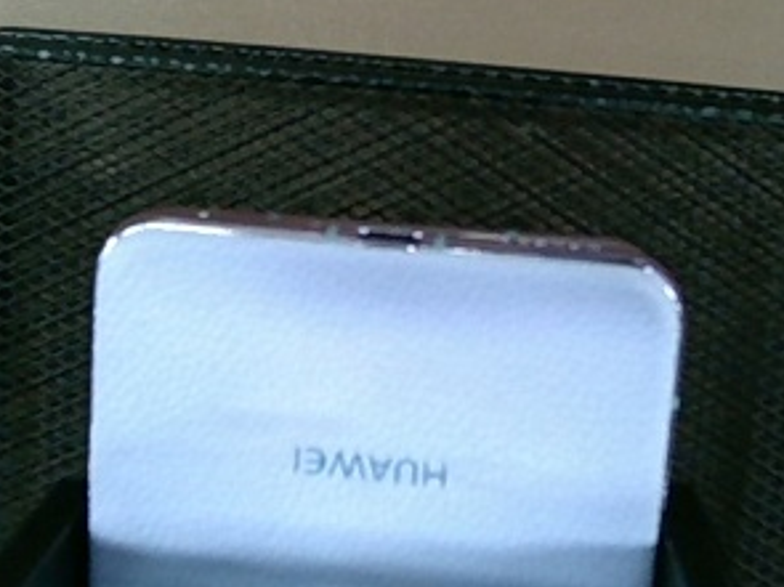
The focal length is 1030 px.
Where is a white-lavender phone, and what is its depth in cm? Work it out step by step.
Pixel: (386, 405)
Endpoints: (88, 495), (662, 506)
Size in pixels = √((662 − 88)² + (506 − 495)²) = 574 px
Real size ≈ 7.3 cm
Distance = focal length × real size ÷ size in pixels = 1030 × 7.3 ÷ 574 = 13.1 cm
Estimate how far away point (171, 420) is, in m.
0.13
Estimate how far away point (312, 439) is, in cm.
12.9
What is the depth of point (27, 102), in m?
0.24
